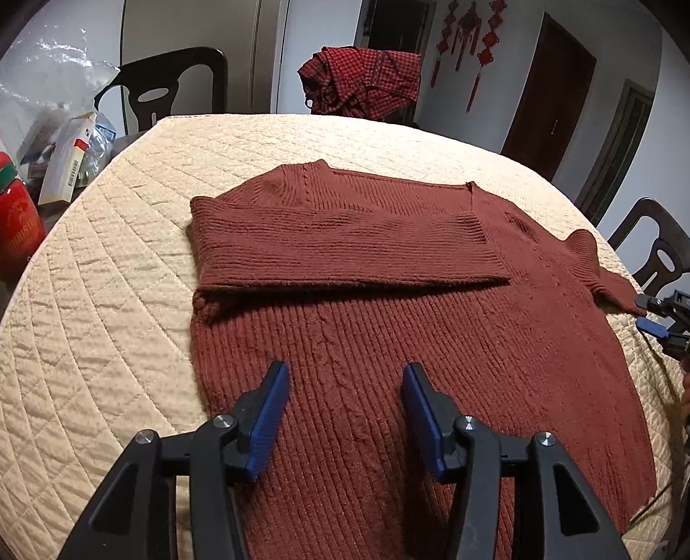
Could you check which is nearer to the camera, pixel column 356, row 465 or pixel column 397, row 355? Pixel column 356, row 465.
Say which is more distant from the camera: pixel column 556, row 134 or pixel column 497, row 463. Pixel column 556, row 134.
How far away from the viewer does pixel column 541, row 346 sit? 15.0 centimeters.
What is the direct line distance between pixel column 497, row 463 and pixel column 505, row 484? 6.6 centimeters.
